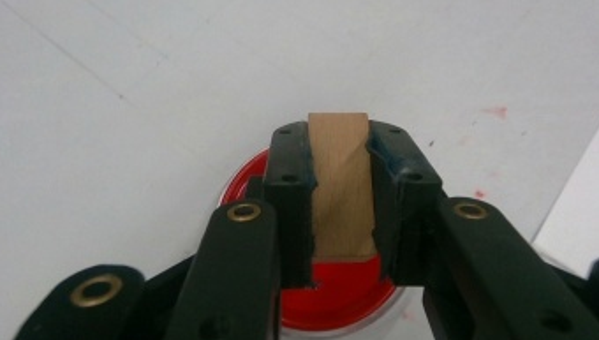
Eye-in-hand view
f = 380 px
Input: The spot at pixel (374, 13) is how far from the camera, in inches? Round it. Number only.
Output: 8
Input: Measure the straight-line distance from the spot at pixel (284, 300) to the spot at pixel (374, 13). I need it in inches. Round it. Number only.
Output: 6
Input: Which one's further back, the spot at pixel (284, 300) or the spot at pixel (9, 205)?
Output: spot at pixel (9, 205)
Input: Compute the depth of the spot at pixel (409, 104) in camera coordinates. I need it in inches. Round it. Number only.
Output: 7
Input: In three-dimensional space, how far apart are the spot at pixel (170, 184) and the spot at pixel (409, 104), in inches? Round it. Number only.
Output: 5
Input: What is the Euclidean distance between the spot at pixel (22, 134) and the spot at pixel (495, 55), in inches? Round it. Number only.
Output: 9
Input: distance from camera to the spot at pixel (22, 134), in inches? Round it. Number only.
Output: 7
